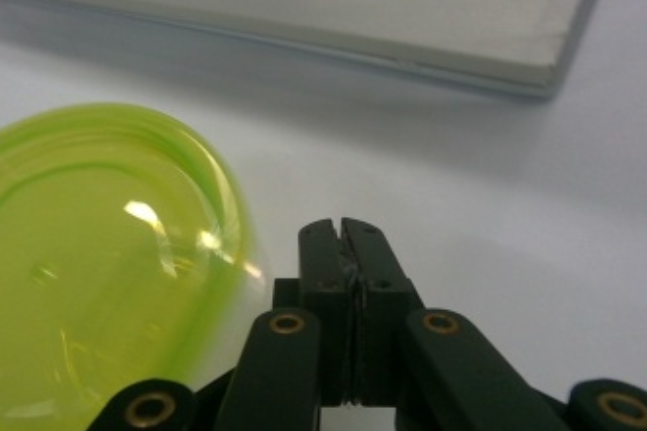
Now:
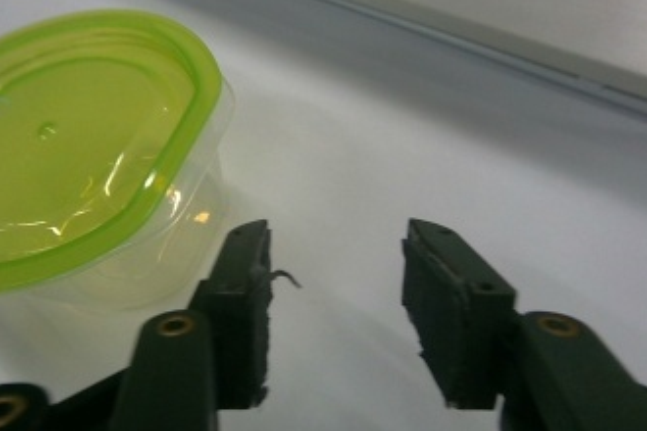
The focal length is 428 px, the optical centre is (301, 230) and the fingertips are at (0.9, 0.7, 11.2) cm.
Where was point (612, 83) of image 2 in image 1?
[422, 60]
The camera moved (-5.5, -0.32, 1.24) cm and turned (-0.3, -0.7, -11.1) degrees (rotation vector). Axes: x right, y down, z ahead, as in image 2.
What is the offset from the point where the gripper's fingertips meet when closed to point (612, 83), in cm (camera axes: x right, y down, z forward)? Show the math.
In image 1: (422, 60)
Lens distortion: small
Without the rotation = (422, 60) rotated by (0.3, 0.7, 11.1) degrees = (459, 84)
Parallax in x = 459 - 612 = -153 px
Pixels from centre = 459 - 301 = 158 px
Depth = (focal length · move right - pixels from centre · move ahead) / parallax = (428 · (-5.5) - 158 · 1.24) / (-153) = (-2354 - 195.92) / (-153) = -2549.92 / (-153) = 16.7 cm
Right of the camera ≈ 12.3 cm
Down from the camera ≈ -5.8 cm
From the fingertips = (right, down, depth) - fingertips = (12.3, -5.8, 16.7) - (0.9, 0.7, 11.2) = (11.4, -6.5, 5.5) cm
Is that point where the fingertips would close? no
